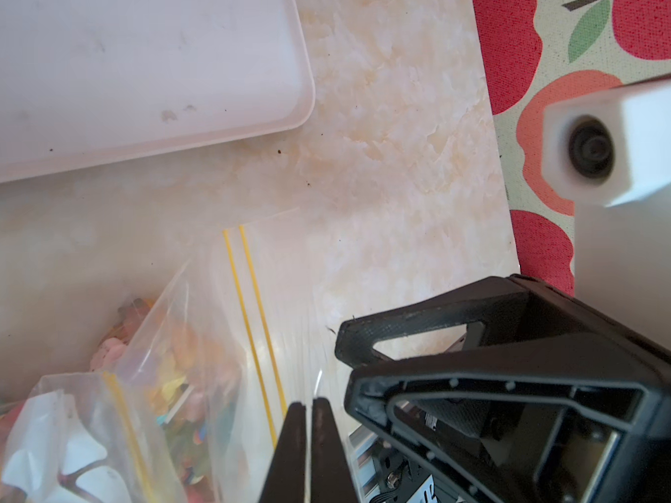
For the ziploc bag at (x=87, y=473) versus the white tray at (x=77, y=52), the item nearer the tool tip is the ziploc bag.
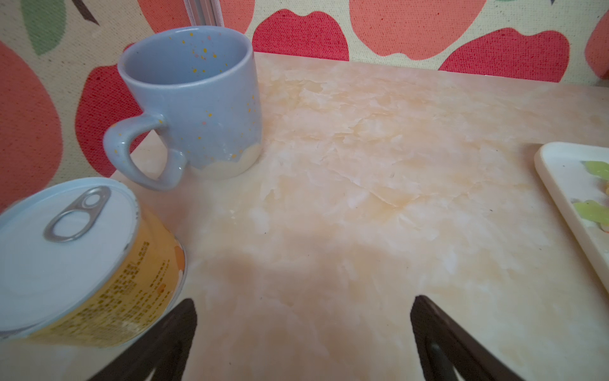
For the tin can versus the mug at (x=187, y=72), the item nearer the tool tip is the tin can.
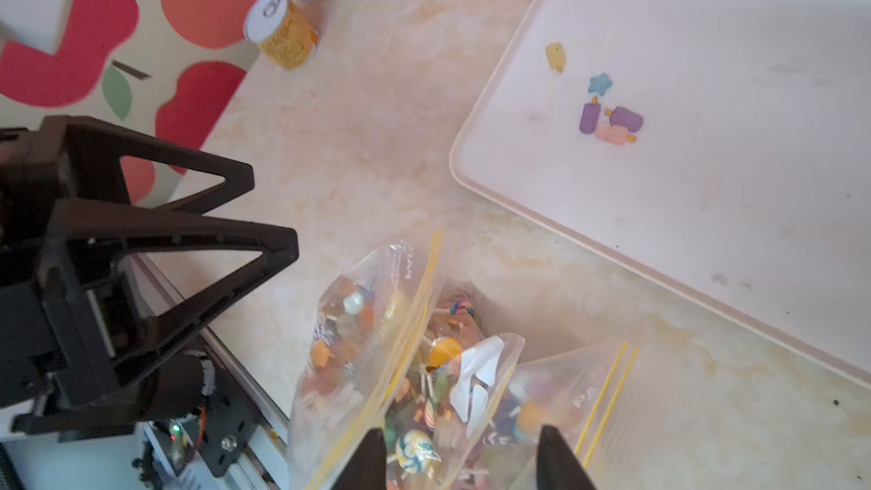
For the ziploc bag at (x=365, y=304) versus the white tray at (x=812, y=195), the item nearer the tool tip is the ziploc bag.
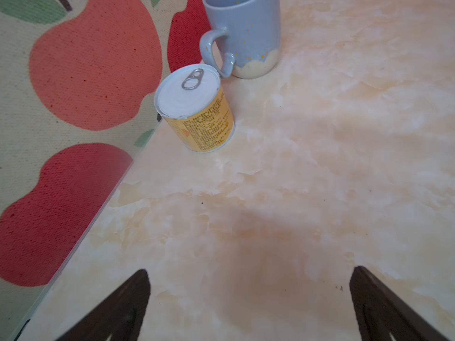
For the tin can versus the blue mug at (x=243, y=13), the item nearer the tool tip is the tin can.
